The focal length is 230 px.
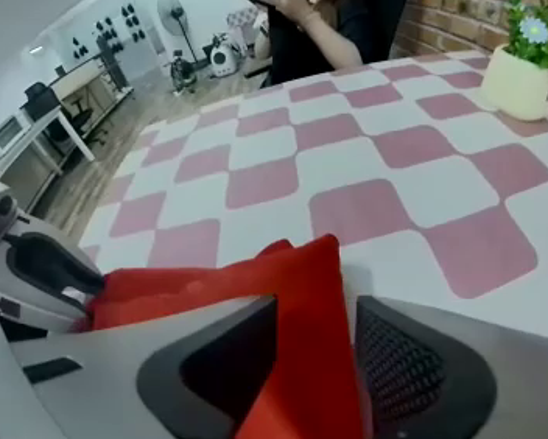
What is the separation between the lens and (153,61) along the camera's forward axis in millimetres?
3726

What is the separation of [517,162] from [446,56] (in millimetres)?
336

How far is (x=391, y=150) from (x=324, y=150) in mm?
77

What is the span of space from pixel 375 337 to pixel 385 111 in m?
0.288

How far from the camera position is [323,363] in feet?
0.445

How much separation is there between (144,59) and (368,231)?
17.543 feet

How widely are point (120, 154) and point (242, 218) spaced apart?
2.814m

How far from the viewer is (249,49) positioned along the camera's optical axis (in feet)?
10.268

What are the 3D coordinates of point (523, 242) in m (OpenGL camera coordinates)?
(0.194, -0.027, -0.125)

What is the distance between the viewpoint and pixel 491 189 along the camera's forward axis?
160mm

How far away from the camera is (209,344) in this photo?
7.6 centimetres

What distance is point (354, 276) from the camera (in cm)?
16.7

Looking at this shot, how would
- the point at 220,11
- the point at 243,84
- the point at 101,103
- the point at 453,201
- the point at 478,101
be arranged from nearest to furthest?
the point at 453,201, the point at 478,101, the point at 243,84, the point at 220,11, the point at 101,103

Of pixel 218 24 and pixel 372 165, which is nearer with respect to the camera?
pixel 372 165

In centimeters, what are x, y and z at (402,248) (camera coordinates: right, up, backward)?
(9.8, -2.5, -16.5)

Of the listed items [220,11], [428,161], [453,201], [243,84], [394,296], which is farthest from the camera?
[220,11]

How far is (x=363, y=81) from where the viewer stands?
0.336 m

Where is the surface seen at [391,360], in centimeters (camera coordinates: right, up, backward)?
(4.2, -5.5, -7.6)

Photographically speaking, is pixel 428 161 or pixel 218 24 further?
pixel 218 24

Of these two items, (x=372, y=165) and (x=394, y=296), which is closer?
(x=394, y=296)

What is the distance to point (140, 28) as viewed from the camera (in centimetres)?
325.2

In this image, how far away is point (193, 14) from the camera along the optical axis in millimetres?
2939

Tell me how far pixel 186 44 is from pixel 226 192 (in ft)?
14.680
